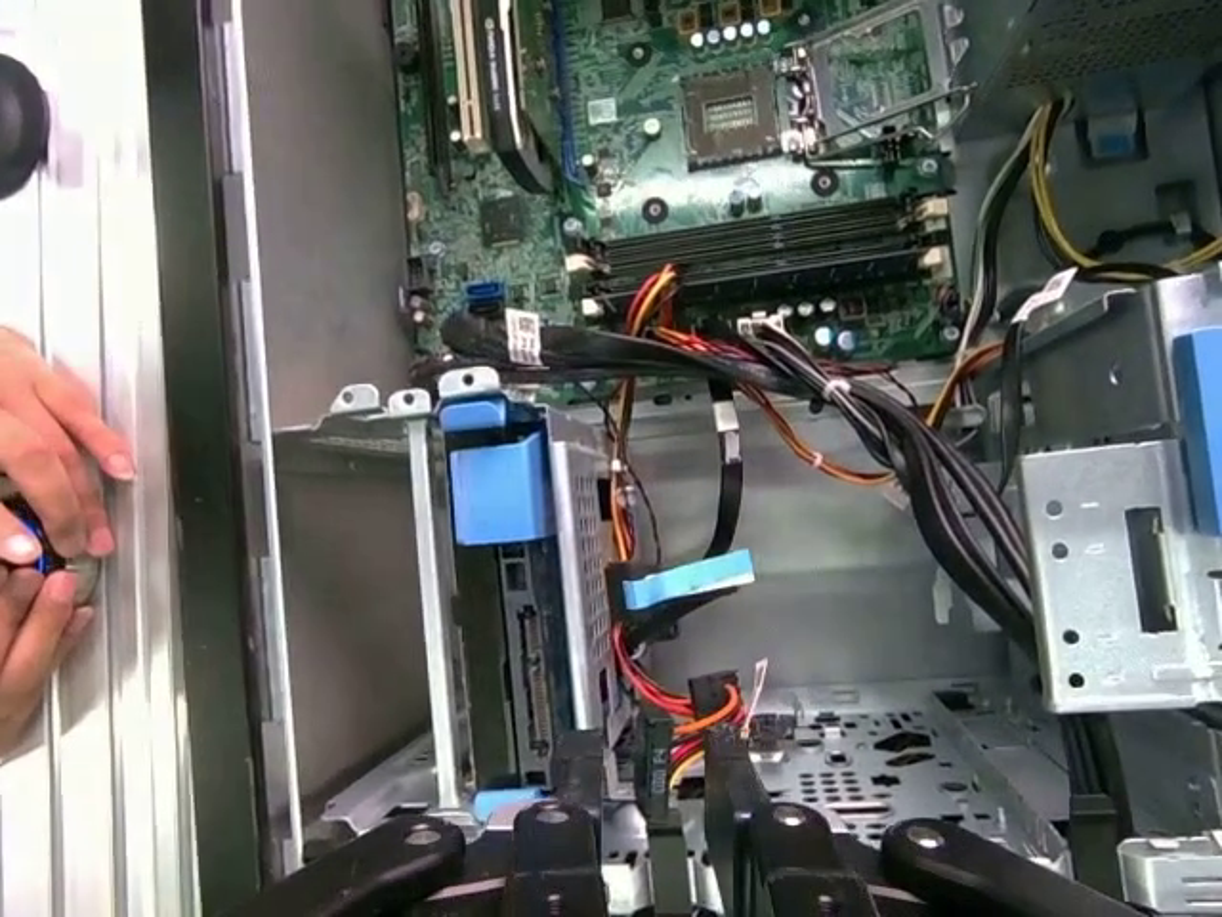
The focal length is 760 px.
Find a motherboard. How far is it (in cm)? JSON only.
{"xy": [745, 144], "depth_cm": 33.5}
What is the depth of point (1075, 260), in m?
0.283
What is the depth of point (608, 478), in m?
0.284
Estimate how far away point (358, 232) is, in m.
0.321
